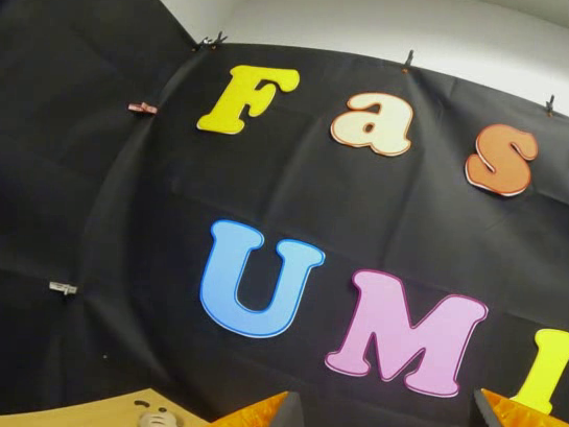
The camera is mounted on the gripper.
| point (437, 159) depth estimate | 88.4 cm |
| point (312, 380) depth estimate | 78.3 cm |
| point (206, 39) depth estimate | 153.1 cm |
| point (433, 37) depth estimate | 122.2 cm |
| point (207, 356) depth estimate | 90.9 cm |
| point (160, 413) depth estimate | 68.8 cm |
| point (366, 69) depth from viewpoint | 111.4 cm |
